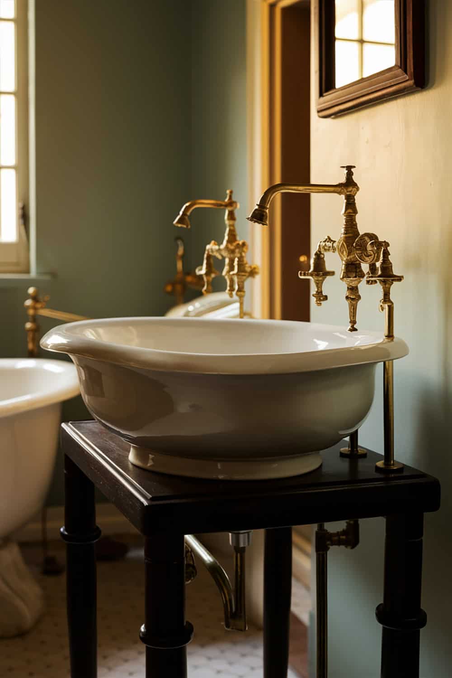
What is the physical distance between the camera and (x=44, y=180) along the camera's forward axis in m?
2.81

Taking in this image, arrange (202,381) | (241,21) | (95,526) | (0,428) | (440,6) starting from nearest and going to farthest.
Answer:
1. (202,381)
2. (440,6)
3. (95,526)
4. (0,428)
5. (241,21)

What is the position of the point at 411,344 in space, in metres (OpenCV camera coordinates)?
(0.30, 0.01, 1.32)

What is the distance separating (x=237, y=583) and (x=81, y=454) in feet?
1.12

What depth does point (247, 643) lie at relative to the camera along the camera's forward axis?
81.4 inches

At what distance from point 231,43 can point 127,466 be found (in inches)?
69.6

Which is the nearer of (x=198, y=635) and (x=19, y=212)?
(x=198, y=635)

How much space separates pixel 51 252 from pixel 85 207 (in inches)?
8.0

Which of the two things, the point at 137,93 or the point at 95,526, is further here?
the point at 137,93

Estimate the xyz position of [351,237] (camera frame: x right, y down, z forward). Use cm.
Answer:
(19, -15, 121)

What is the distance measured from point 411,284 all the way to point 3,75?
2.13 m

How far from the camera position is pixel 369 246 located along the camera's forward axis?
116 centimetres

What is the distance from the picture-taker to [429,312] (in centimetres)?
126

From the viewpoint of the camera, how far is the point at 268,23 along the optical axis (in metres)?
2.21

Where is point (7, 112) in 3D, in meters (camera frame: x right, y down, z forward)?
(-0.80, -0.83, 2.92)

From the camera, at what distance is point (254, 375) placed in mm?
951

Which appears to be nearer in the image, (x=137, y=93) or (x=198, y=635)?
(x=198, y=635)

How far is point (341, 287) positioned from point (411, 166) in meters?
0.32

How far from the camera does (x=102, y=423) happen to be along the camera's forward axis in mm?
1123

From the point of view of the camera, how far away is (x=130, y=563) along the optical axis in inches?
104

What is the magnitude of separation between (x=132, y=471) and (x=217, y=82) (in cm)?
187

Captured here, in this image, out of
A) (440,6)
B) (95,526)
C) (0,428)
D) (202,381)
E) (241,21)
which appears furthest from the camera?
(241,21)

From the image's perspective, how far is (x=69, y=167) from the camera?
112 inches
